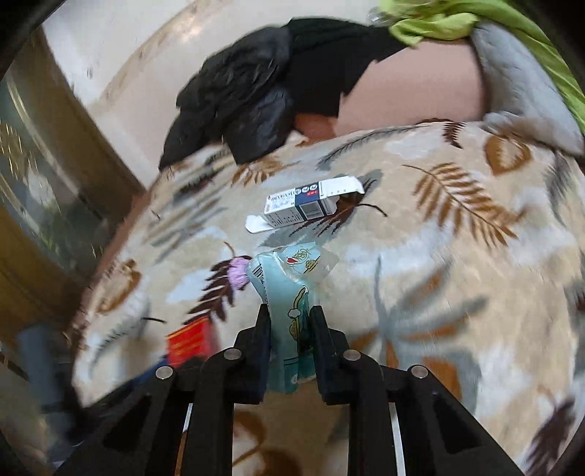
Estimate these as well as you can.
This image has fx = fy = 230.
**Question:** does point x=380, y=153 exceed 0.53 m in distance from the camera
Return a boolean.
**Answer:** False

**Question:** For this image, determine the depth of point x=247, y=422. I need it in meters.
**Answer:** 0.145 m

**Question:** Give me the difference in range between point x=283, y=365 and point x=381, y=367, the first being farther. I need it in meters.
**Answer:** 0.038 m

**Question:** Not the pixel distance, the real one: how far is point x=272, y=291 from point x=380, y=153? I need it in meters.
**Answer:** 0.301 m

**Question:** When you look at this picture and think about how far things are from the camera, which would you say is nearer, point x=357, y=69 or point x=352, y=328?
**Answer:** Point x=352, y=328

